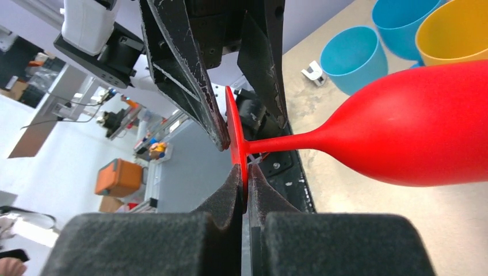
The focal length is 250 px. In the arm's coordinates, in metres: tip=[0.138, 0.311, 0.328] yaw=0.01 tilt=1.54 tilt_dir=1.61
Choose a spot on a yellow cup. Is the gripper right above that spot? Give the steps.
Yellow cup: pixel (451, 37)
Where the gripper would land: (392, 255)
Error right in the picture: about 0.167 m
Error up in the picture: about 0.205 m
Picture right, in the arm's axes = (cos(yaw), sin(yaw)) = (cos(0.01), sin(0.01)) = (1.000, 0.010)
Picture up, in the arm's axes = (-sin(yaw), cos(yaw)) = (-0.010, 1.000)
Move = error right * picture right + error up * picture up = 0.167 * (1.000, 0.010) + 0.205 * (-0.010, 1.000) = (0.165, 0.207) m
New position = tip + move = (0.138, 0.311) + (0.165, 0.207) = (0.303, 0.518) m
Distance to move = sqrt(0.165^2 + 0.207^2) = 0.265 m
Lined up (within 0.02 m)? 0.265 >= 0.02, so no
